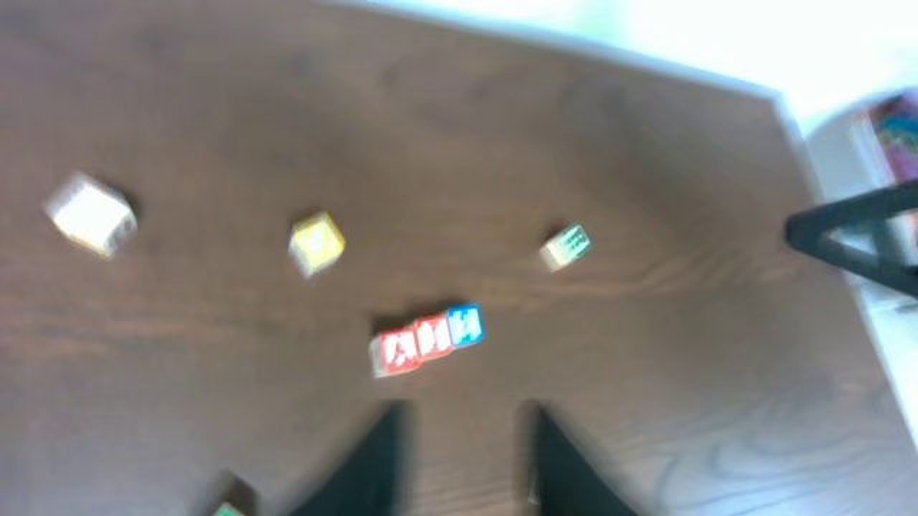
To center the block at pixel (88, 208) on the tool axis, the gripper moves 24.0 cm to the left and 2.9 cm down.
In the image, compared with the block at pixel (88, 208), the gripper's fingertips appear lower.
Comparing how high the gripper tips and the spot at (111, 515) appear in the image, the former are higher.
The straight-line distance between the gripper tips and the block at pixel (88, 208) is 31.9 cm.
